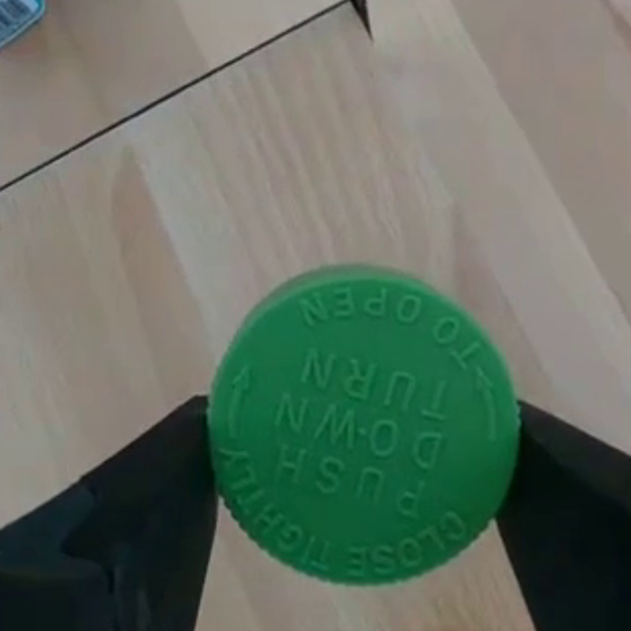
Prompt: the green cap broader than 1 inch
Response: yes

